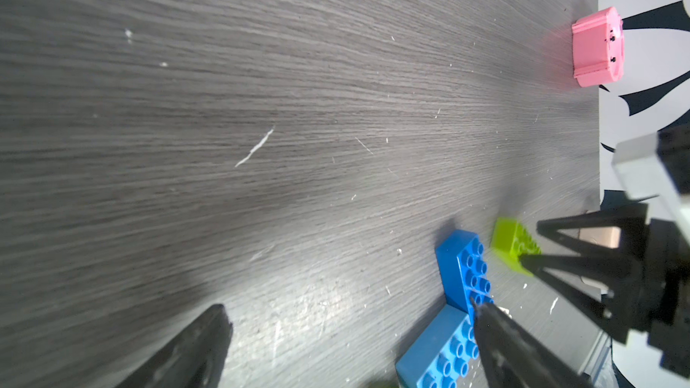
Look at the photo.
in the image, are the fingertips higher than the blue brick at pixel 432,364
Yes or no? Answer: Yes
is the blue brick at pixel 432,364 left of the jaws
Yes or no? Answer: No
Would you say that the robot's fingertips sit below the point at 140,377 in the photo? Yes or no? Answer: No
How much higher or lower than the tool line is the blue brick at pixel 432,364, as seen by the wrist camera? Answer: 0.086 metres down
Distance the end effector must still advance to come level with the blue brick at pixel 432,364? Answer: 0.031 metres
